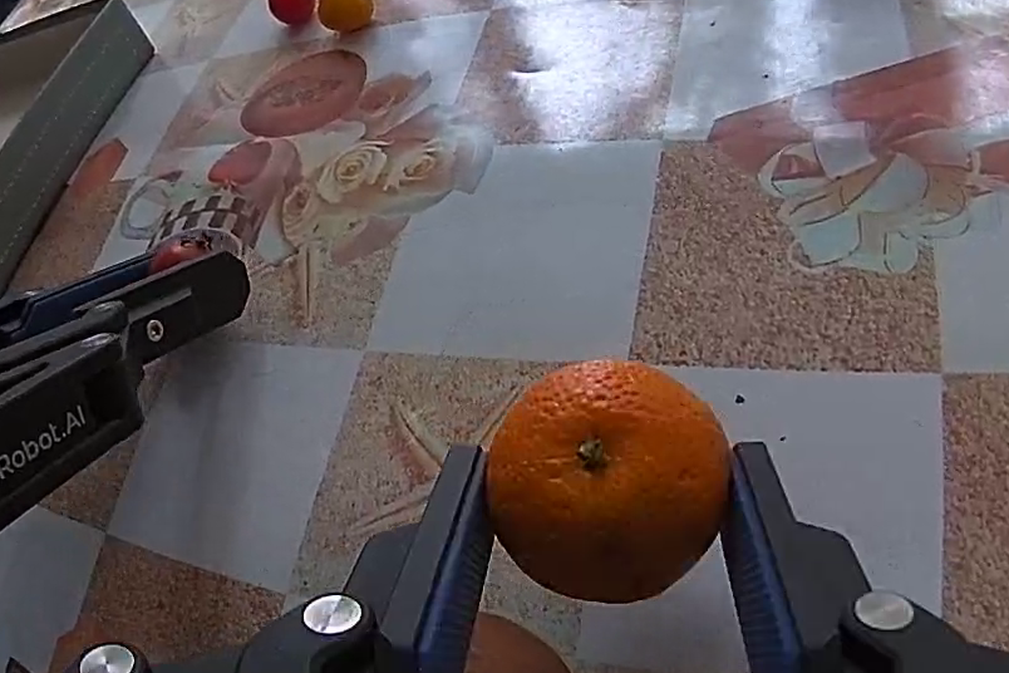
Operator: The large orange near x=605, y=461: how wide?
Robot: 3.4cm
